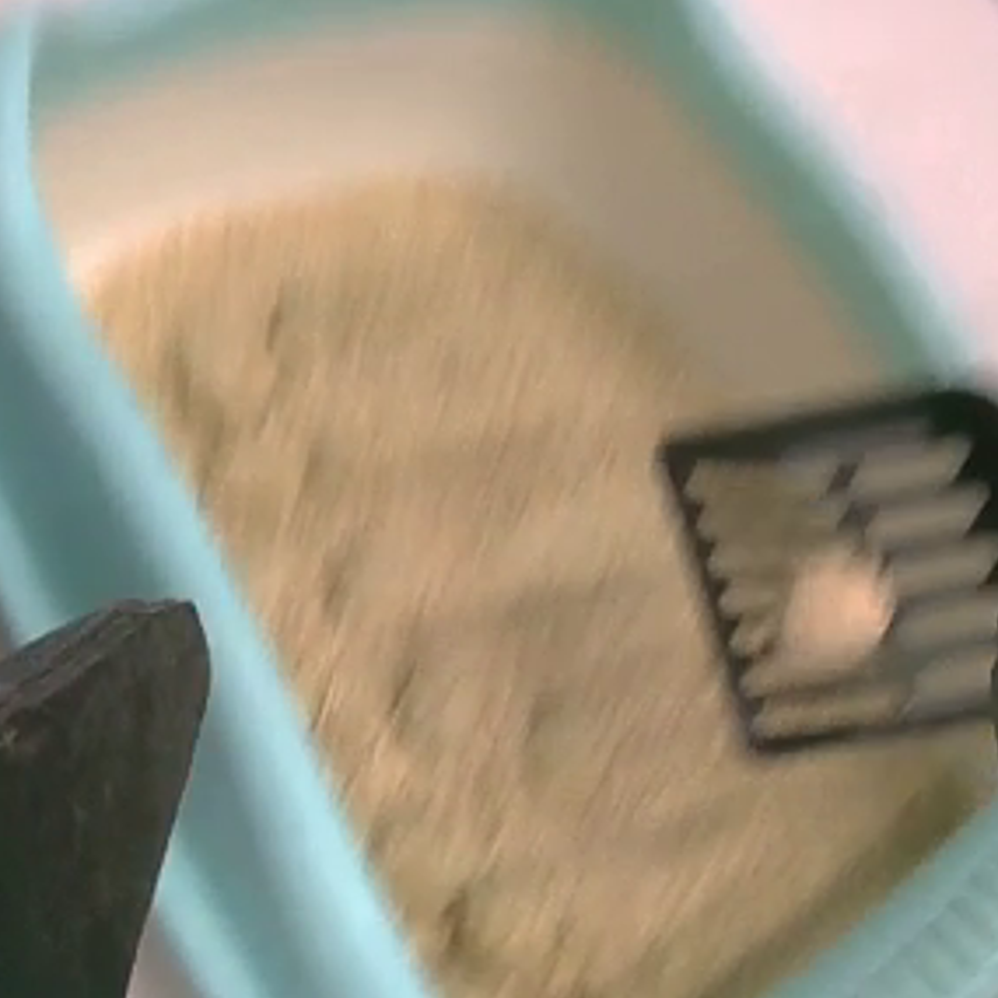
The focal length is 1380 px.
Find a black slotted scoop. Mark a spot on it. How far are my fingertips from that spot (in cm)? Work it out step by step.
Where the fingertips would meet: pixel (587, 625), depth ≈ 14.9 cm
Black slotted scoop: pixel (870, 534), depth ≈ 39.0 cm
Forward = object depth − fingertip depth = 39.0 − 14.9 = 24.1 cm
Right of the fingertips ≈ 8.0 cm
Down from the fingertips ≈ 0.3 cm
Total distance = √(forward² + right² + down²) = √(24.1² + 8.0² + 0.3²) = 25.4 cm
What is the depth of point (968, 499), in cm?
39.7
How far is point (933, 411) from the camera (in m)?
0.399
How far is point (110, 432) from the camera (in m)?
0.348
